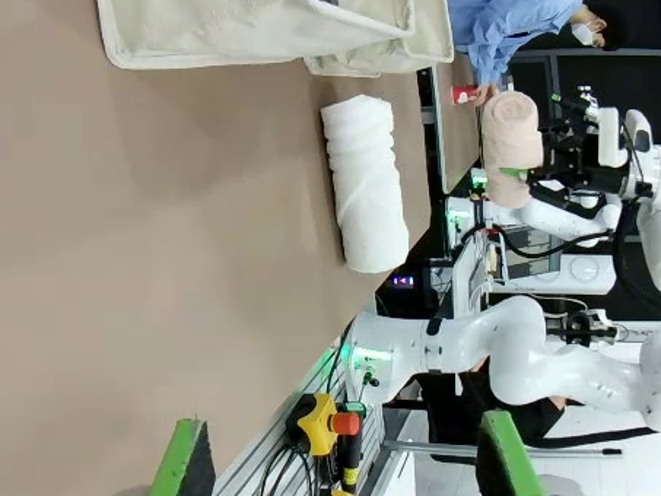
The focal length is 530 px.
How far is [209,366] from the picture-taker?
1.296 ft

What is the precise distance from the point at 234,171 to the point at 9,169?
219 millimetres

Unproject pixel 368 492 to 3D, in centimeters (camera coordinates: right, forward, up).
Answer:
(9.0, 116.5, -58.0)

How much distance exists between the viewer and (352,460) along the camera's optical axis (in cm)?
93.3

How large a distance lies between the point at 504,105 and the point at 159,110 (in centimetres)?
47.1

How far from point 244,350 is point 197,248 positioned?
10.7 cm

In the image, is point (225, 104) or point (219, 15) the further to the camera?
point (225, 104)

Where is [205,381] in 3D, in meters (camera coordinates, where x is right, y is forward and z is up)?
(-0.097, 0.389, -0.102)

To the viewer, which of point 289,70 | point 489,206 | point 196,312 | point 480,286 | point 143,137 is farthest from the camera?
point 480,286

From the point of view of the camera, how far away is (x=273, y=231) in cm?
50.0

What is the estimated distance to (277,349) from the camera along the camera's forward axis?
49.9 cm

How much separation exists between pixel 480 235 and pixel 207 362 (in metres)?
2.47

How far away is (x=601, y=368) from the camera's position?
866 mm

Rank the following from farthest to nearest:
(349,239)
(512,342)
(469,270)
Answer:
(469,270) > (512,342) > (349,239)

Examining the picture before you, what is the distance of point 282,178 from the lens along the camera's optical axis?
0.52 meters

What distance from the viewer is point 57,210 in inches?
10.54

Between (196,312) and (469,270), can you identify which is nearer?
(196,312)

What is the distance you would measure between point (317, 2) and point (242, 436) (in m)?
0.35

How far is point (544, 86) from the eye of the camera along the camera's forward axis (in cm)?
401.5

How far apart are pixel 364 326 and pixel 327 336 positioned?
47.6cm

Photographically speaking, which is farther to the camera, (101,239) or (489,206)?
(489,206)

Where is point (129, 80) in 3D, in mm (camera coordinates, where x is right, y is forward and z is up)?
(-132, 320, 111)

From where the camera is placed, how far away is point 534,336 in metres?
0.93
